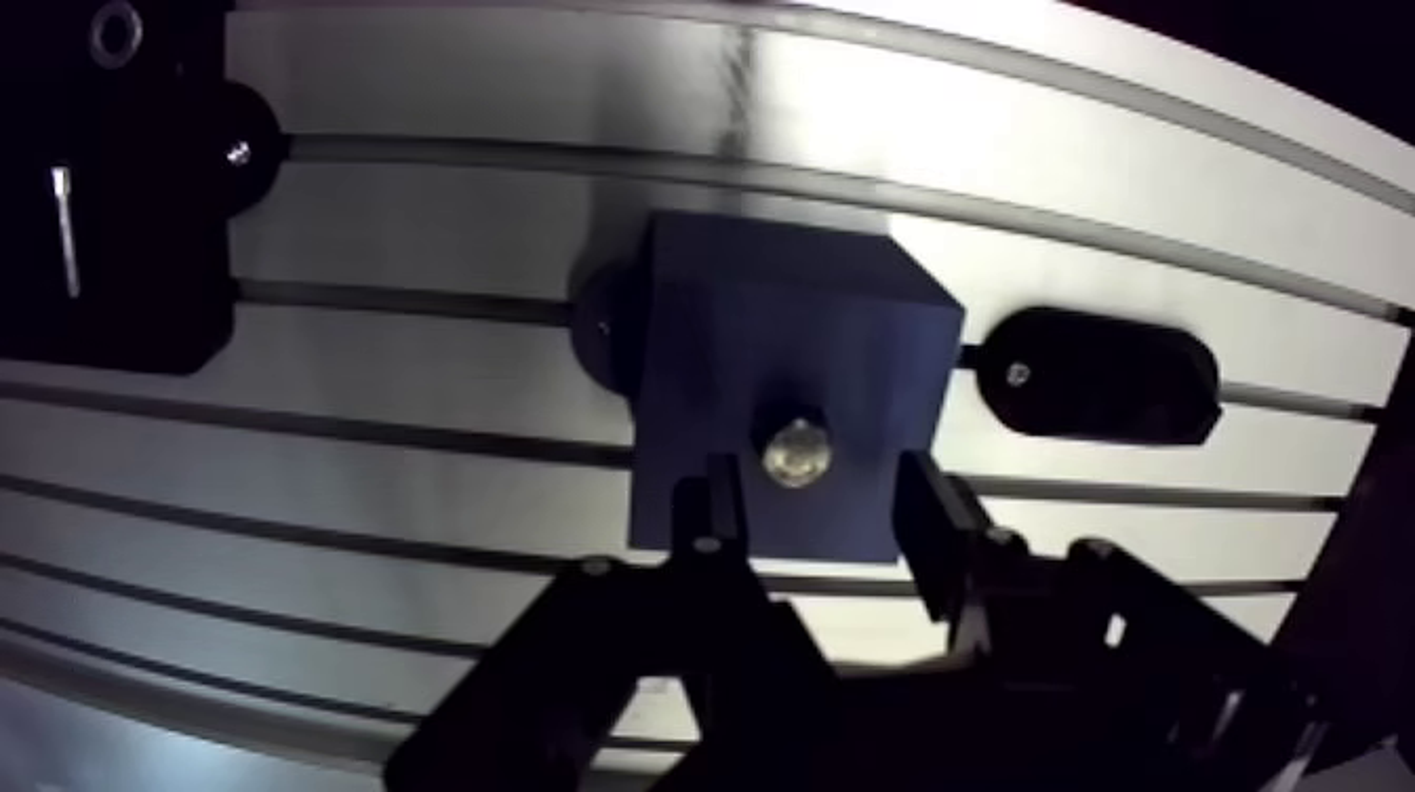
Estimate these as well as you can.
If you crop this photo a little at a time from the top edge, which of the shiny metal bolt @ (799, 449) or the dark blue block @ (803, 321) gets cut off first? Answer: The dark blue block.
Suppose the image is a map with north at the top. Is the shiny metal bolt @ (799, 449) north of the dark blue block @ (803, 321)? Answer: No.
